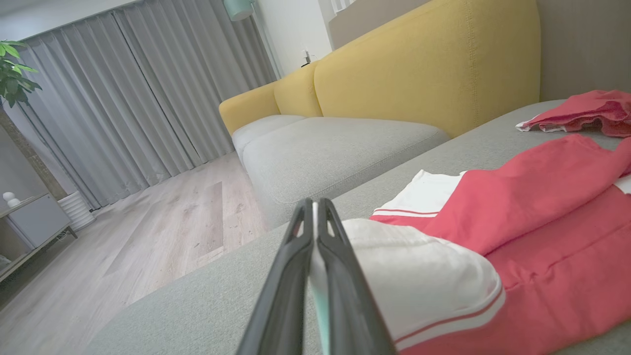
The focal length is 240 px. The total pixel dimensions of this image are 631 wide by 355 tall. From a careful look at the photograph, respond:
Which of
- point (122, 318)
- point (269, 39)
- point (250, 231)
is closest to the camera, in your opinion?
point (122, 318)

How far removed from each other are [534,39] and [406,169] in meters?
0.599

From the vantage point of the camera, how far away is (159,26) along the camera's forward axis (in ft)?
8.826

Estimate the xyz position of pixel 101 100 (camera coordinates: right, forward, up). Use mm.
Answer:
(-2494, 2672, 1030)

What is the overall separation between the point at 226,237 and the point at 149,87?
267.4 cm

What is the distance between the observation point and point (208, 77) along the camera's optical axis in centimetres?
301.3

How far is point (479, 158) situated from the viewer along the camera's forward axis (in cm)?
37.4

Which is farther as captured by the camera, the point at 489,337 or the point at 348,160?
the point at 348,160

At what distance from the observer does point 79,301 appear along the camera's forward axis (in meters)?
1.106

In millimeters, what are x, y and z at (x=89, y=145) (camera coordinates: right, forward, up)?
(-2695, 2747, 515)

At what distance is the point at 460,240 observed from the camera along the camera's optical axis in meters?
0.210

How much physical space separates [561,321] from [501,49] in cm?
69.3

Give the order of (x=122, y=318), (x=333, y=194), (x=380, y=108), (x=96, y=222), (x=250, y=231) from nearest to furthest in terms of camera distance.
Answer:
1. (x=122, y=318)
2. (x=333, y=194)
3. (x=380, y=108)
4. (x=250, y=231)
5. (x=96, y=222)

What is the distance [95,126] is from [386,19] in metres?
3.346

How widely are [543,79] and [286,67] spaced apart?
8.306 feet

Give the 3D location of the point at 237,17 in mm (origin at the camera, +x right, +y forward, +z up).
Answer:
(-876, 2617, 1912)

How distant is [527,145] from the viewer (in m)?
0.358

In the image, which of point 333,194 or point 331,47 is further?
point 331,47

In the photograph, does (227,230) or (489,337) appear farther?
(227,230)

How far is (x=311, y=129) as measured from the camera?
106.7 cm

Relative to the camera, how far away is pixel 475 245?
0.198 metres

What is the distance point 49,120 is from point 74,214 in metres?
1.251

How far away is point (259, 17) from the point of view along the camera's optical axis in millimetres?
2802
